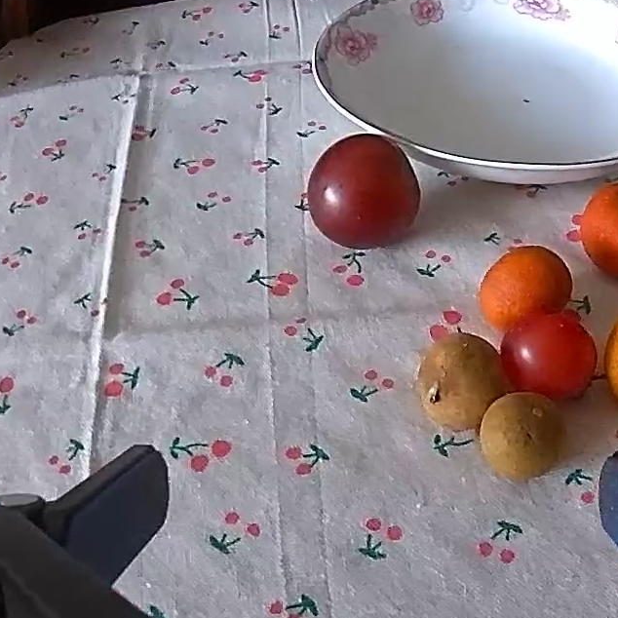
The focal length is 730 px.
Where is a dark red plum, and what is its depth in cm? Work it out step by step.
Pixel: (365, 189)
Edges: (363, 134), (363, 249)
Apparent size = 249 - 134 = 115 px
Physical size ≈ 4.2 cm
Depth = focal length * physical size / apparent size = 730 * 4.2 / 115 = 26.7 cm
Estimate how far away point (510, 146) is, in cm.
31.0
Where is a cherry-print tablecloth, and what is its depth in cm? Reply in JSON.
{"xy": [41, 294], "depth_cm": 25.9}
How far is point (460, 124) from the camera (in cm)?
32.3
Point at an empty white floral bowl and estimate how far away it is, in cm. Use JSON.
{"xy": [577, 173], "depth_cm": 26.7}
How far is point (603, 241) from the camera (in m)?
0.251
